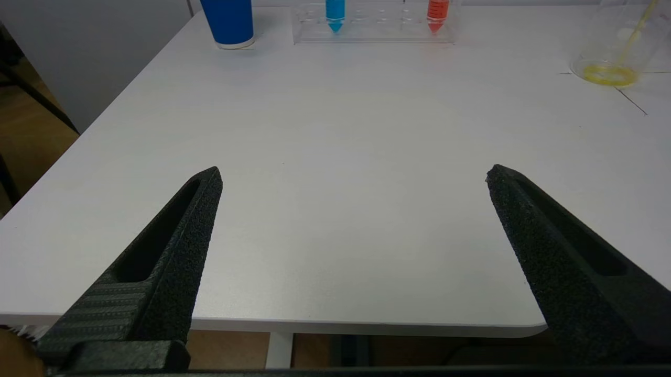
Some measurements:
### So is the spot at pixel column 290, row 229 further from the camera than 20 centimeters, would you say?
Yes.

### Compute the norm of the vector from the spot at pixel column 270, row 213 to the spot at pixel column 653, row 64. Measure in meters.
0.521 meters.

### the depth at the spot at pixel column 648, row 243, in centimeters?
24.6 centimeters.

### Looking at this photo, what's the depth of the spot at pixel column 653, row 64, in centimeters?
43.3 centimeters.

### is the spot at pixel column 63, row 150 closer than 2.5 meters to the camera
Yes.

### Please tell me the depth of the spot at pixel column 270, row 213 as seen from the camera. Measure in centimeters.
27.6 centimeters.

